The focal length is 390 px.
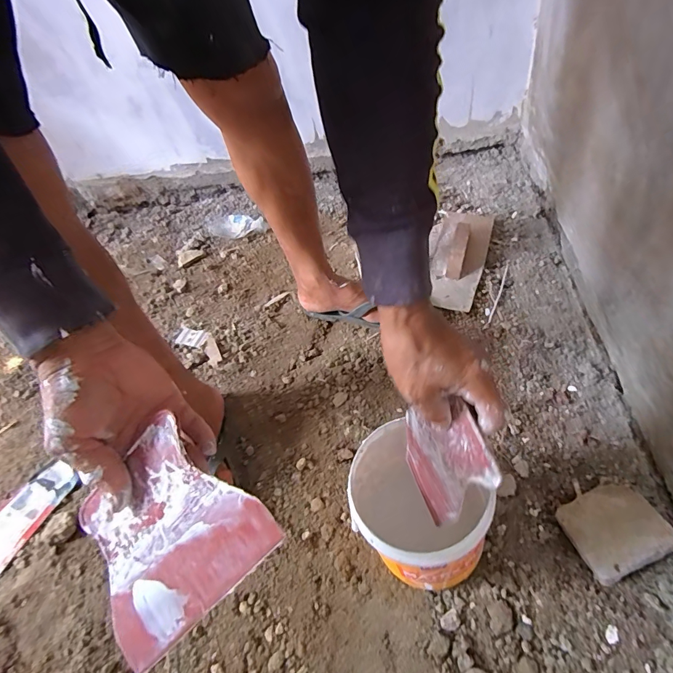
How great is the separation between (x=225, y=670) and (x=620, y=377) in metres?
0.66

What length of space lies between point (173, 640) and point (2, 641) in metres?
0.45

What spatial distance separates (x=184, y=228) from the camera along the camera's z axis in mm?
1165

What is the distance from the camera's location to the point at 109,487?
0.964 feet

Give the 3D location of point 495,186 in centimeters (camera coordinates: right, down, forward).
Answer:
(42.6, -40.1, 101.8)

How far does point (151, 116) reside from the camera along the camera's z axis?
1055 mm

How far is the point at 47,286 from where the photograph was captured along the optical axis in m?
0.30

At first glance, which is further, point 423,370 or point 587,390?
point 587,390

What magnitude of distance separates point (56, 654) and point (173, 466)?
0.44 metres

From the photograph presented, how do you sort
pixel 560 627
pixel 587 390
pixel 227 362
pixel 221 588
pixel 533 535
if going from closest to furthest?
pixel 221 588 → pixel 560 627 → pixel 533 535 → pixel 587 390 → pixel 227 362

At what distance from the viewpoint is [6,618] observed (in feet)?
1.80

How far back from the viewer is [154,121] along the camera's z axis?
106.4 centimetres

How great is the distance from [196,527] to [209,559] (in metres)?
0.02

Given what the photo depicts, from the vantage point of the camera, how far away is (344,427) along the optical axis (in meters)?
0.64

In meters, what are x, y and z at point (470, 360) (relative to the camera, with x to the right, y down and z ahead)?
(0.109, 0.020, 0.311)

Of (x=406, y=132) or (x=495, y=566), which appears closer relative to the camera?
(x=406, y=132)

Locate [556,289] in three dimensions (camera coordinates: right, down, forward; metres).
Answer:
(0.427, -0.091, 0.732)

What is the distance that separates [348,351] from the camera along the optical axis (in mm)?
759

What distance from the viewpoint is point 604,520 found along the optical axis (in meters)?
0.45

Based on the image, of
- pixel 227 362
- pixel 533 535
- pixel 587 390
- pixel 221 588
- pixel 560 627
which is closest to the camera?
pixel 221 588

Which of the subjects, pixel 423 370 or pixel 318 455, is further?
pixel 318 455

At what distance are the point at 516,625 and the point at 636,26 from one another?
2.449 feet

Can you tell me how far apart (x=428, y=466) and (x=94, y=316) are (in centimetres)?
34.0
